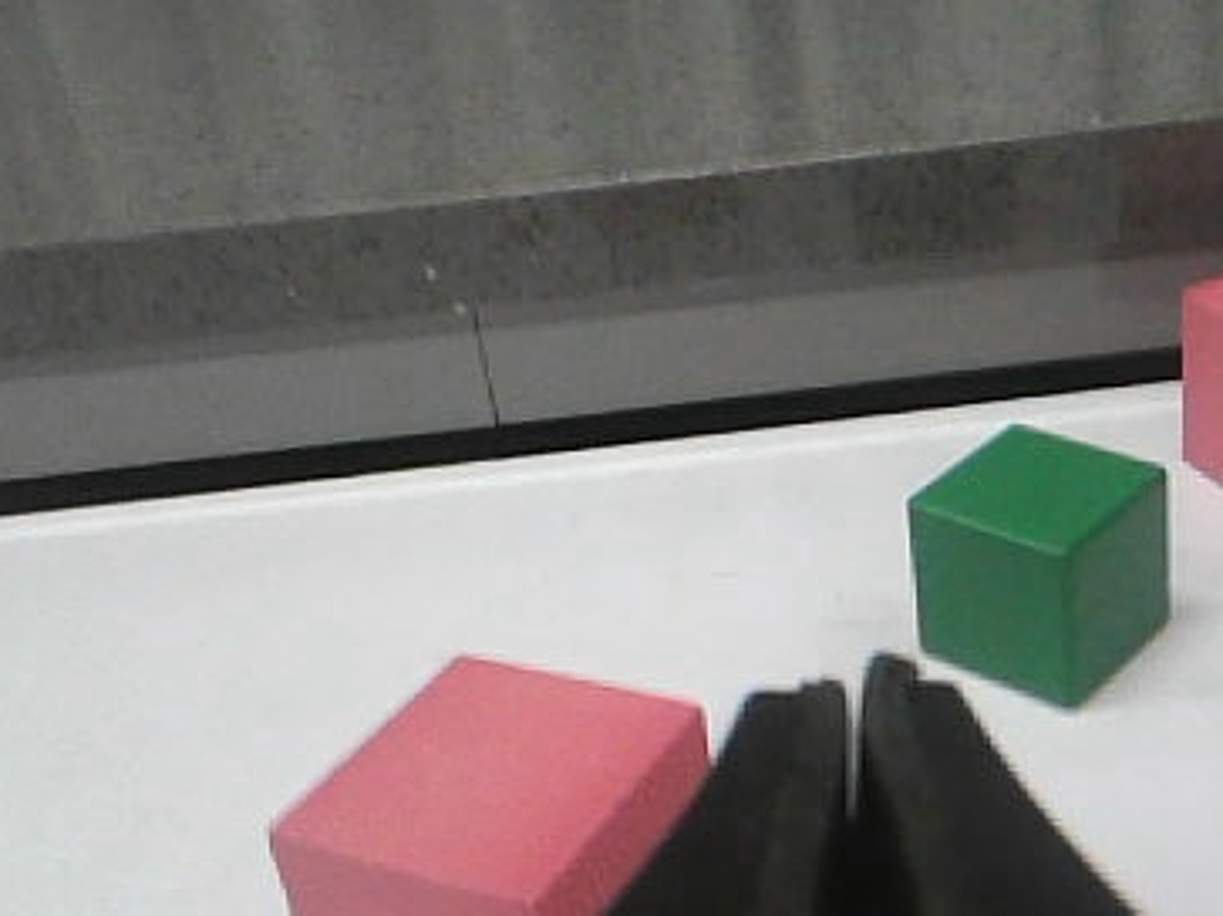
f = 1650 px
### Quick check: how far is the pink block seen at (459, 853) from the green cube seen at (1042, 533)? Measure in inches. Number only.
6.3

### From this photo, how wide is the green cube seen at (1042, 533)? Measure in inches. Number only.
2.6

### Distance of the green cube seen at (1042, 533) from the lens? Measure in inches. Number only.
15.6

